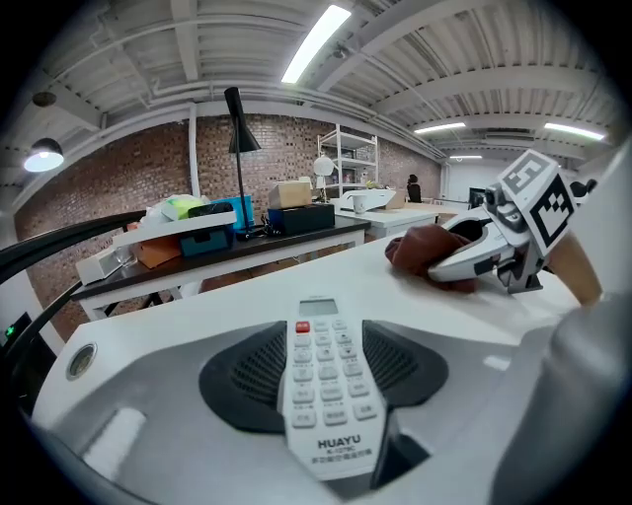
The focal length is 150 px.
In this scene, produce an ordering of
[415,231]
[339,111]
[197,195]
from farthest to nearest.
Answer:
[339,111] → [197,195] → [415,231]

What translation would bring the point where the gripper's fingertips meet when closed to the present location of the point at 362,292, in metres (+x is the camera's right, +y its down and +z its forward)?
(0.043, -0.002, 0.060)

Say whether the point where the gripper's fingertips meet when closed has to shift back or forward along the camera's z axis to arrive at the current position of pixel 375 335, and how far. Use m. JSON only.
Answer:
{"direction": "back", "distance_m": 0.033}

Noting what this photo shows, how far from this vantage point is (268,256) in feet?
1.446

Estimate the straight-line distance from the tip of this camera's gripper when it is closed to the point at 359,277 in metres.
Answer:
0.105

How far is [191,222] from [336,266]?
14.70 inches

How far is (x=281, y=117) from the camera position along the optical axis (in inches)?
80.62

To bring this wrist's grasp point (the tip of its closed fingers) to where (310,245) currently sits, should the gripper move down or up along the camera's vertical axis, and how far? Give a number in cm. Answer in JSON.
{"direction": "up", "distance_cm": 6.7}

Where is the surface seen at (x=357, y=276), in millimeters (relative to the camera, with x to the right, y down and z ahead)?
(54, 39, 206)

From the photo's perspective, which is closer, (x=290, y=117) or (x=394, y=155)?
(x=290, y=117)

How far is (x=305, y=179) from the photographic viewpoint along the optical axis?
6.122ft

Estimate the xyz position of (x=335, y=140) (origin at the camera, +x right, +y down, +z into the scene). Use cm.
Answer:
(27.4, -190.8, 228.0)

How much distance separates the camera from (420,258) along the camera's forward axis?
0.529 ft

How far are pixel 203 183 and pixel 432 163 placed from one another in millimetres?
7272

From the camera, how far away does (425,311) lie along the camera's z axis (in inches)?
5.05

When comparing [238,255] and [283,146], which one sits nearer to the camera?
[238,255]

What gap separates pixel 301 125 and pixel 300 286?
3.084 meters

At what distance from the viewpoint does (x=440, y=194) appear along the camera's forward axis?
528.5 centimetres

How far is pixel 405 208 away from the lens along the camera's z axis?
0.993 m

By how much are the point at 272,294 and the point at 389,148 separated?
4722 millimetres

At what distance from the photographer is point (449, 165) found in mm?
4405

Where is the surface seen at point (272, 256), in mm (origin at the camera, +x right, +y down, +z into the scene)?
(-146, 25, 448)

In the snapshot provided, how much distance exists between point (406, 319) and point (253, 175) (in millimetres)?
2662

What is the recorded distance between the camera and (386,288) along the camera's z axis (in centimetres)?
17.3

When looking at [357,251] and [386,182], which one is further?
[386,182]

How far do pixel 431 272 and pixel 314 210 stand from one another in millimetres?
408

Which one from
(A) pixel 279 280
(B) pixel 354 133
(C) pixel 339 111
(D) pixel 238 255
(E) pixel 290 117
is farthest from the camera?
(B) pixel 354 133
